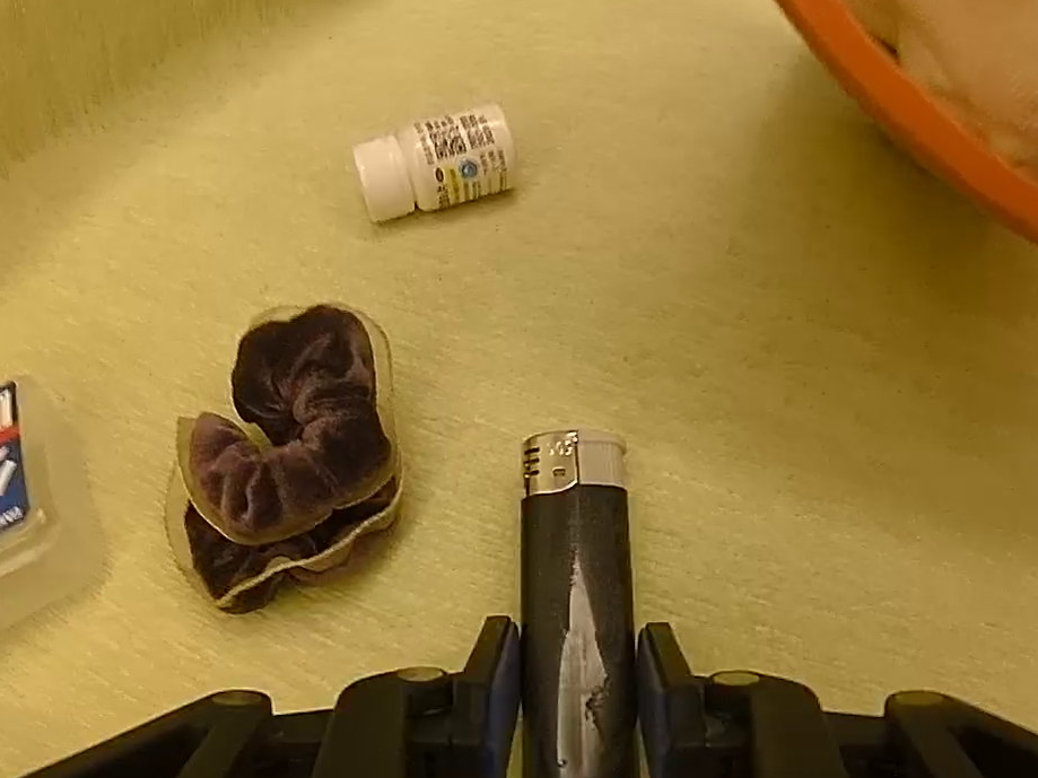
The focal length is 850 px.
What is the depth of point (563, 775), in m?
0.137
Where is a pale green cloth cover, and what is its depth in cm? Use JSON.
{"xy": [61, 17], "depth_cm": 25.9}
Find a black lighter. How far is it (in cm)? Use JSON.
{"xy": [576, 496], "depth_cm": 16.4}
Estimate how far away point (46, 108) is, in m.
0.274
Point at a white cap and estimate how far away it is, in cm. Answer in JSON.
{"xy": [381, 169], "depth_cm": 24.1}
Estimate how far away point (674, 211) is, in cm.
25.6
